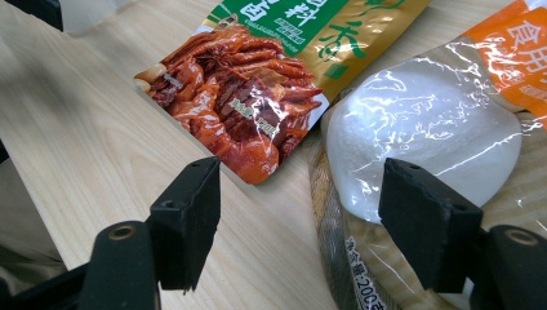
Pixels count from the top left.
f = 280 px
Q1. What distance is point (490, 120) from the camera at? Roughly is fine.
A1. 12 cm

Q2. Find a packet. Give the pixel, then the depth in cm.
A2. (247, 109), 19 cm

